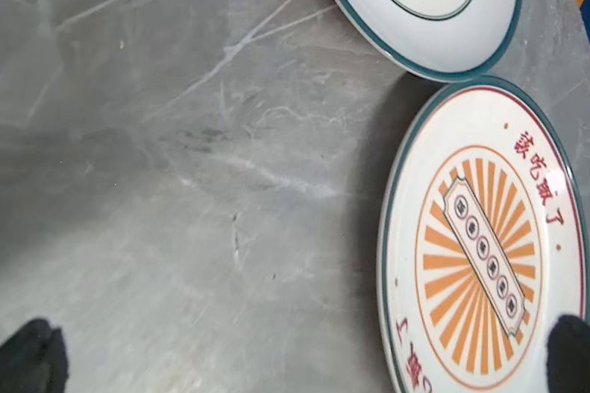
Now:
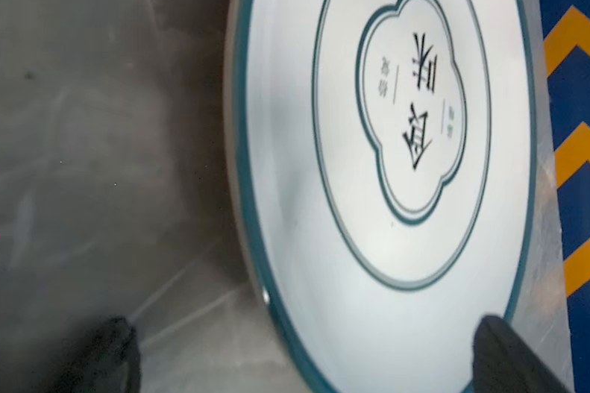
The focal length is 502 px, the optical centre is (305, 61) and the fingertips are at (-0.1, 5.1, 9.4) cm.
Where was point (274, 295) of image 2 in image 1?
out of view
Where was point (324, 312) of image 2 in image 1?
[373, 15]
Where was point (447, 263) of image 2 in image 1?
[460, 7]
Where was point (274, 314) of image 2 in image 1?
[345, 7]
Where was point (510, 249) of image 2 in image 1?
out of view
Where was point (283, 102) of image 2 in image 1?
out of view
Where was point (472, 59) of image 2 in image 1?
out of view
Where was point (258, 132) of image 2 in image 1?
out of view
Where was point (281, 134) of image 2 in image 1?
out of view
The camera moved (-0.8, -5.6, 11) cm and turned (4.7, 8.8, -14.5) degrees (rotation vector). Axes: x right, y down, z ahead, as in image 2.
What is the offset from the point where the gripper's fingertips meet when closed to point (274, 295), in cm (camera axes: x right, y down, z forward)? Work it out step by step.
Same point in image 1: out of view, so can't triangulate
Depth by eye ≈ 10.1 cm
Right of the camera ≈ -0.6 cm
Down from the camera ≈ 4.4 cm
Offset = (right, down, depth) - fingertips = (-0.6, 4.4, 10.1) - (-0.1, 5.1, 9.4) = (-0.5, -0.7, 0.7) cm
Between the fingers? maybe
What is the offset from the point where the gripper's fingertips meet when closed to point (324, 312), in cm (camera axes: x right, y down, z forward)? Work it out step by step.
Same point in image 1: (373, 15)
Lens distortion: small, but non-square pixels can throw off triangulation
Depth by eye ≈ 12.6 cm
Right of the camera ≈ 0.5 cm
Down from the camera ≈ 5.9 cm
Offset = (right, down, depth) - fingertips = (0.5, 5.9, 12.6) - (-0.1, 5.1, 9.4) = (0.6, 0.8, 3.2) cm
Between the fingers? no
